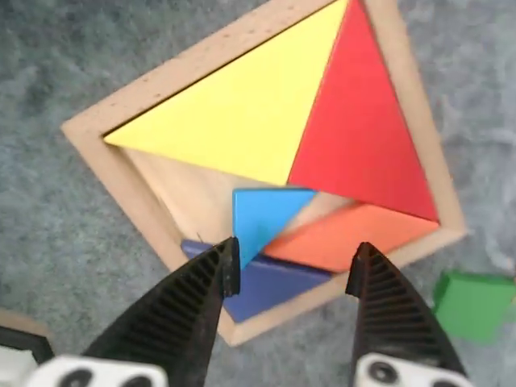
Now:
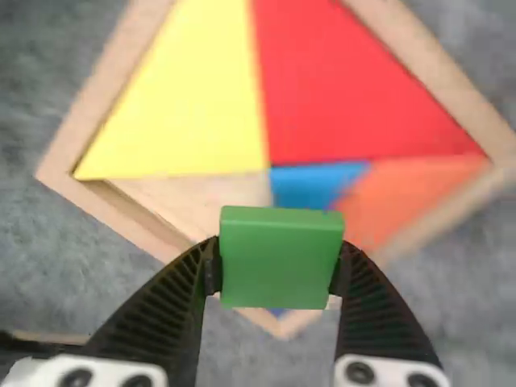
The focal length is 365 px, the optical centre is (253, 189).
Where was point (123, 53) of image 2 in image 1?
[211, 52]
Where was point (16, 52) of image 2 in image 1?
[97, 10]
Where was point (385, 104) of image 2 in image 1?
[386, 162]
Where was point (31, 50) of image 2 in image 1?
[113, 14]
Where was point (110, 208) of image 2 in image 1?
[126, 180]
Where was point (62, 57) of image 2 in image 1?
[141, 32]
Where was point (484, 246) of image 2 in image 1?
hidden
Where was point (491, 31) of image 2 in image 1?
[458, 136]
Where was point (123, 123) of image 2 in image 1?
[181, 108]
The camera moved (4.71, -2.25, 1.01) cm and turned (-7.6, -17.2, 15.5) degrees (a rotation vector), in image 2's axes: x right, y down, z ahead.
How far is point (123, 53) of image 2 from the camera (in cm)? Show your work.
Match in image 1: (211, 52)
Lens distortion: small
With the camera's turn undone = (211, 52) rotated by (7.6, 17.2, -15.5) degrees = (277, -3)
Disparity in x = 277 - 123 = 154 px
Pixels from centre = 277 - 253 = 24 px
Depth = (focal length * move right - pixels from centre * move ahead) / disparity = (365 * 4.71 - 24 * 1.01) / 154 = (1719.15 - 24.24) / 154 = 1694.91 / 154 = 11.0 cm
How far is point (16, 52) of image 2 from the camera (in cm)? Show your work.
Match in image 1: (97, 10)
Lens distortion: small
With the camera's turn undone = (97, 10) rotated by (7.6, 17.2, -15.5) degrees = (162, 1)
Disparity in x = 162 - 16 = 146 px
Pixels from centre = 162 - 253 = -91 px
Depth = (focal length * move right - pixels from centre * move ahead) / disparity = (365 * 4.71 - (-91) * 1.01) / 146 = (1719.15 - (-91.91)) / 146 = 1811.06 / 146 = 12.4 cm
